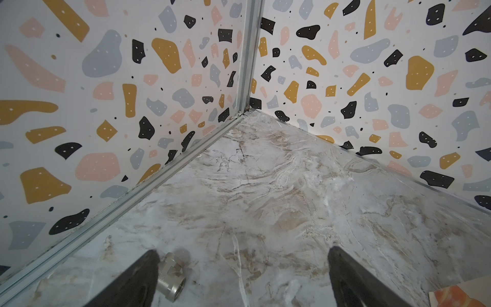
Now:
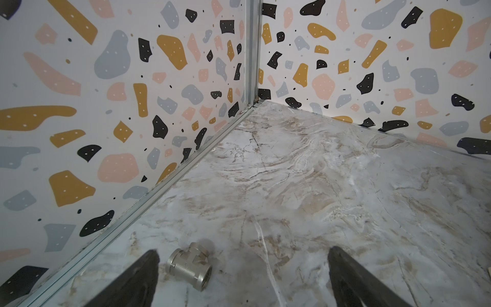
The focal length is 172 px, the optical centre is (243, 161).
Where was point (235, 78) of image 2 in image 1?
[229, 85]
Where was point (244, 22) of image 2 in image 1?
[242, 33]
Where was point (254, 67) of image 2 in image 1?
[248, 76]
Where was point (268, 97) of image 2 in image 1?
[259, 107]
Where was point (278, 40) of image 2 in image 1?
[274, 55]
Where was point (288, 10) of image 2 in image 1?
[285, 29]
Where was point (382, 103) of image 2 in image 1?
[361, 129]
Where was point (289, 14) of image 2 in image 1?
[286, 33]
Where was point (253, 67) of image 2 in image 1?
[246, 76]
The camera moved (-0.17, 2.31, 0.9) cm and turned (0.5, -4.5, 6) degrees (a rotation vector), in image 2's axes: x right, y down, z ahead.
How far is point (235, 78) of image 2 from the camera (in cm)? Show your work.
Same point in image 1: (229, 85)
Lens distortion: small, but non-square pixels can throw off triangulation
Depth ≈ 48.0 cm
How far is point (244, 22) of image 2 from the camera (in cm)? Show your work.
Same point in image 1: (242, 33)
Lens distortion: small, but non-square pixels can throw off triangulation
Depth ≈ 43.1 cm
